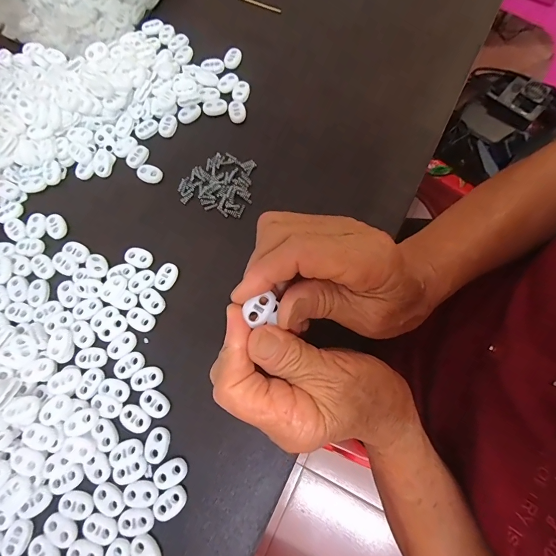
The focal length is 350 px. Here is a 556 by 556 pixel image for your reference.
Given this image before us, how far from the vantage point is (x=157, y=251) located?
0.28 meters

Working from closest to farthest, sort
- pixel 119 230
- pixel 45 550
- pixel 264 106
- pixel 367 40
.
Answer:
pixel 45 550 → pixel 119 230 → pixel 264 106 → pixel 367 40

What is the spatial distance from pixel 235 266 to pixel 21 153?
0.21 metres

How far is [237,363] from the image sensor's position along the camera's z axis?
0.571 ft

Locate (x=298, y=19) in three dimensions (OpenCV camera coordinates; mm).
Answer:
(22, -273, 366)

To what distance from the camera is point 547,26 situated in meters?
0.87

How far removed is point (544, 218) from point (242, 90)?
27.1 cm

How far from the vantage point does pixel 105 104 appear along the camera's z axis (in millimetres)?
307

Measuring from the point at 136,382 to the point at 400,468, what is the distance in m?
0.18

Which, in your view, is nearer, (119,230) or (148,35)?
(119,230)

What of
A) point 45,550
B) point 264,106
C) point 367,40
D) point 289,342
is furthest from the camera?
point 367,40

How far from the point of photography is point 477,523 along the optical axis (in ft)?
0.76

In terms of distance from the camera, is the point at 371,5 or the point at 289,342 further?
the point at 371,5

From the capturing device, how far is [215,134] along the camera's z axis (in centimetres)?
32.1

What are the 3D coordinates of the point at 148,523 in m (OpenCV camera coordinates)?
(-0.083, 0.157, 0.222)

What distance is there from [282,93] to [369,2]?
149 millimetres

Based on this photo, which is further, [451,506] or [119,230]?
[119,230]

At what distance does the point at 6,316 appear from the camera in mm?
266

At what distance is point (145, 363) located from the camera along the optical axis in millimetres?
255

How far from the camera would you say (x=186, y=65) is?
1.099ft

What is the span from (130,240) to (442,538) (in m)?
0.31

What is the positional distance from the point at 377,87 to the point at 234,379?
324mm

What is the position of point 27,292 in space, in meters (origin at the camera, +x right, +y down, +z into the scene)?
(-0.198, 0.011, 0.274)
